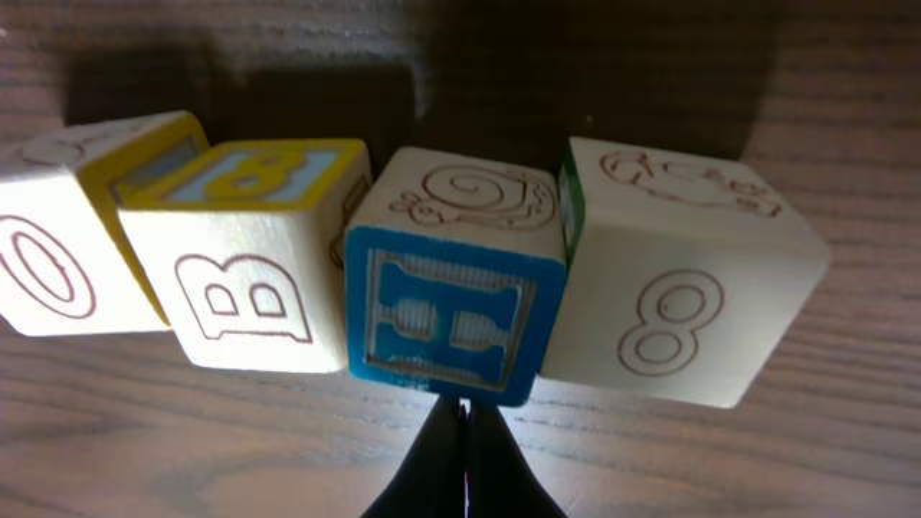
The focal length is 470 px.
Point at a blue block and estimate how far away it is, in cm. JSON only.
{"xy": [452, 302], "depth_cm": 6.4}
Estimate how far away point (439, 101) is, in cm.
8.1
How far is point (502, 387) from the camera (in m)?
0.072
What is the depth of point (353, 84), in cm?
8.1
